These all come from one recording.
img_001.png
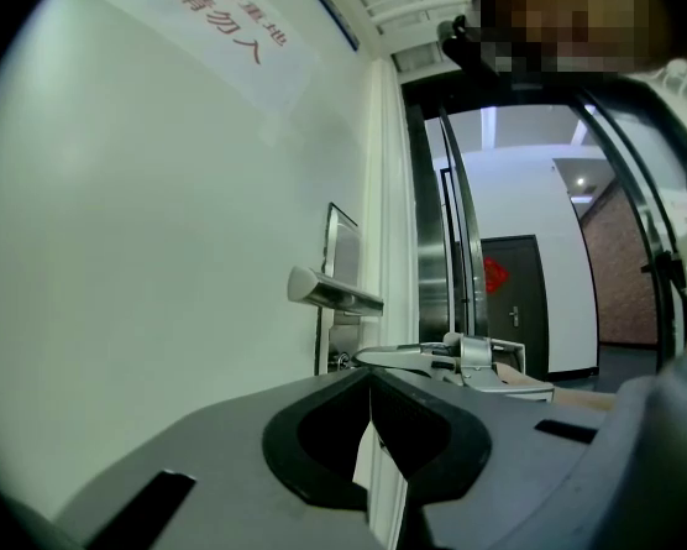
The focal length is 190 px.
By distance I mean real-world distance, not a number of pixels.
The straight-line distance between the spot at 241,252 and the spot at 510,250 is 187.6 inches.
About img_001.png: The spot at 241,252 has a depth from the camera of 5.6 inches.
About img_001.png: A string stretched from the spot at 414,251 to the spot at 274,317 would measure 13.2 inches.
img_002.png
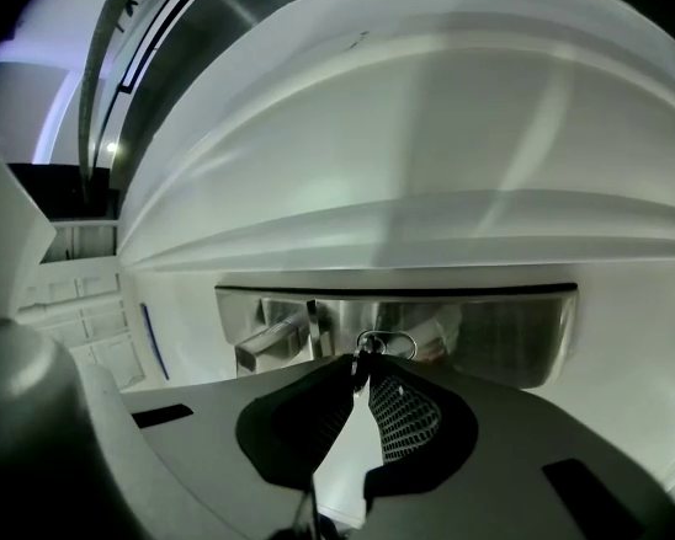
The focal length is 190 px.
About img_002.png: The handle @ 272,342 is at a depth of 5.3 inches.
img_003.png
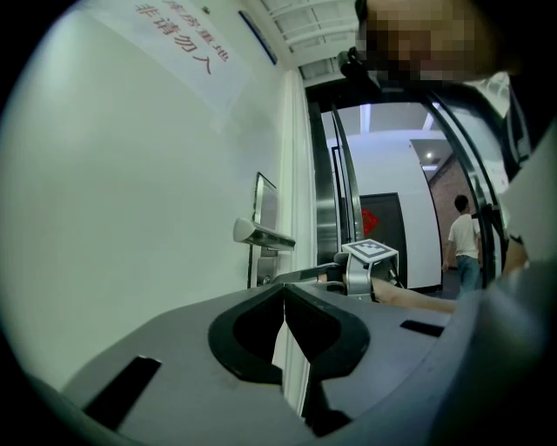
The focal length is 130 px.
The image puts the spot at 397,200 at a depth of 130.8 inches.
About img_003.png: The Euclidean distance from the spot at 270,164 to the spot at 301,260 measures 9.5 inches.
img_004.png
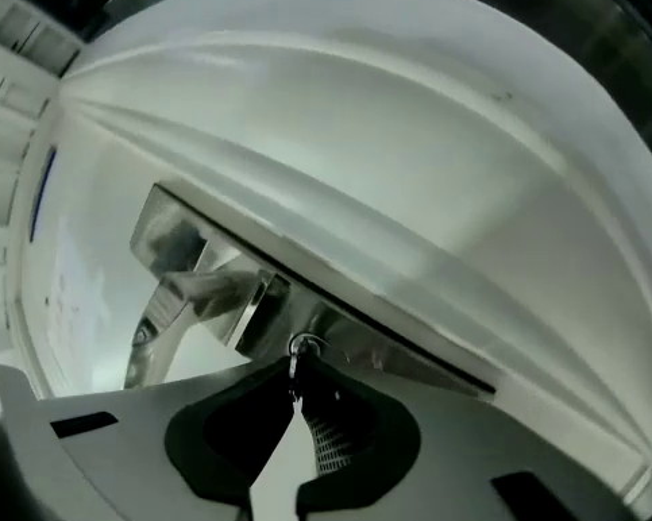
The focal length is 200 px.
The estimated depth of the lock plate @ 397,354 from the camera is 4.8 inches.
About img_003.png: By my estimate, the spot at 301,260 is 12.1 inches from the camera.
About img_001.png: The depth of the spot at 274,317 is 6.4 inches.
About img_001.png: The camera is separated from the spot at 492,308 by 120.1 inches.
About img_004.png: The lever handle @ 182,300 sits 3.2 inches from the camera.
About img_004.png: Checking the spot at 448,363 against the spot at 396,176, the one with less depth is the spot at 396,176.
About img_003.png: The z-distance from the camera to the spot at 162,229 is 3.9 inches.
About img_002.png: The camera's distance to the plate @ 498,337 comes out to 3.5 inches.
